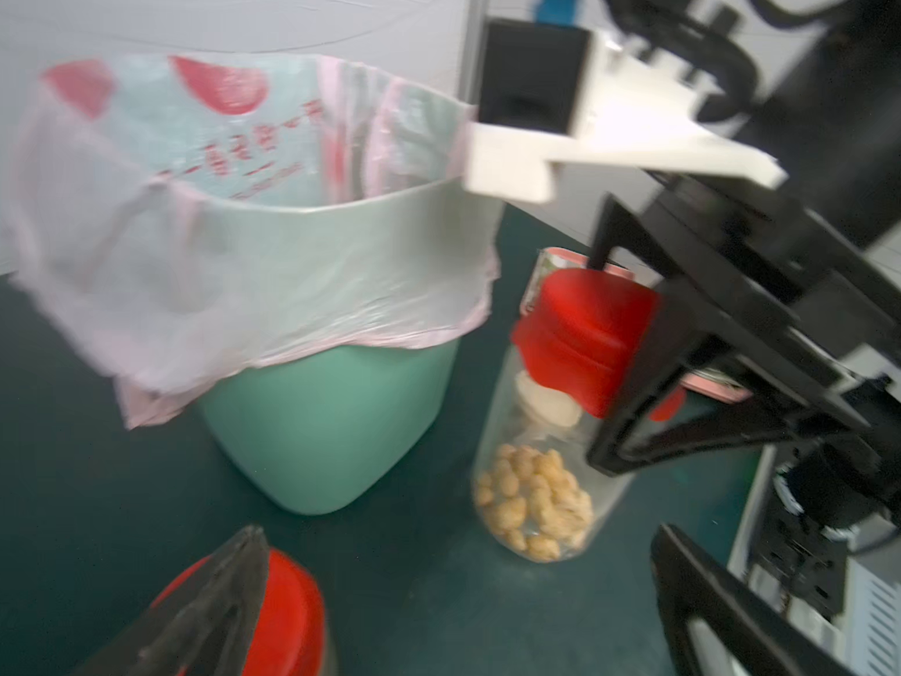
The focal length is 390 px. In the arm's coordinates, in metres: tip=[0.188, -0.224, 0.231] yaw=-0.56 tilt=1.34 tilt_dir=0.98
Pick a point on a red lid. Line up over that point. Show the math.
Red lid: pixel (578, 335)
Going straight down, the gripper lands: below the image
Offset right in the image ~ 0.042 m
Offset up in the image ~ 0.068 m
Image right, in the arm's axes = (cos(yaw), sin(yaw)) = (cos(-0.56), sin(-0.56)) = (0.847, -0.531)
Image up, in the arm's axes = (-sin(yaw), cos(yaw)) = (0.531, 0.847)
Move = offset right * image right + offset up * image up = 0.042 * (0.847, -0.531) + 0.068 * (0.531, 0.847) = (0.072, 0.035) m
Target = tip + move = (0.188, -0.224) + (0.072, 0.035) = (0.260, -0.189) m
Distance to move = sqrt(0.072**2 + 0.035**2) = 0.080 m
Lined up before the move (within 0.02 m)? 0.080 >= 0.02, so no
